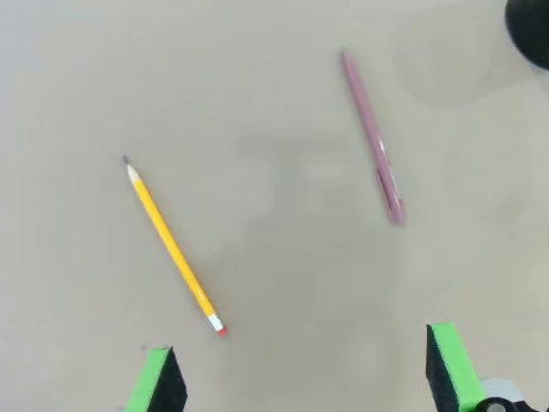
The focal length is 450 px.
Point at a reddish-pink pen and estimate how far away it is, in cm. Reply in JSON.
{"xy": [355, 82], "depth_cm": 33.7}
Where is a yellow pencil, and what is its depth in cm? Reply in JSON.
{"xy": [141, 191], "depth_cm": 33.9}
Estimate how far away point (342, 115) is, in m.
0.34
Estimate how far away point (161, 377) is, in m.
0.12
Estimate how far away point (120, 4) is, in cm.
33.6
